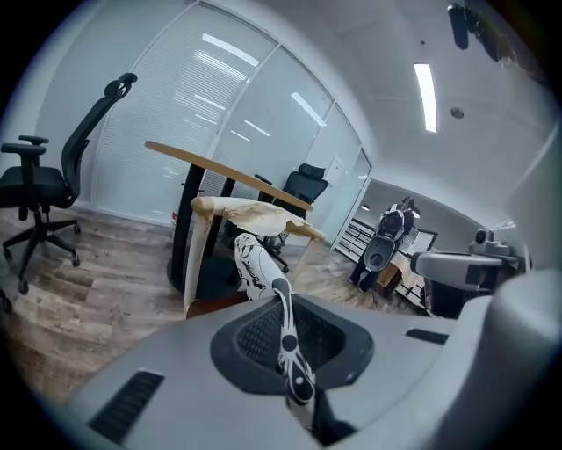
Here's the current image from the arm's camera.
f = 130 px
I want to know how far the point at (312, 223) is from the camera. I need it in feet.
7.3

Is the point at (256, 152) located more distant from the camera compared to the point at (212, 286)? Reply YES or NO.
YES

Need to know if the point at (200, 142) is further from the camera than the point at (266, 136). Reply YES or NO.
NO

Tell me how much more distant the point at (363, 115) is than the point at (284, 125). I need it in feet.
1.6

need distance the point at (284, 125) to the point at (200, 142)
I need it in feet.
2.9

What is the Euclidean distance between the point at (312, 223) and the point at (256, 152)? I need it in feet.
4.7

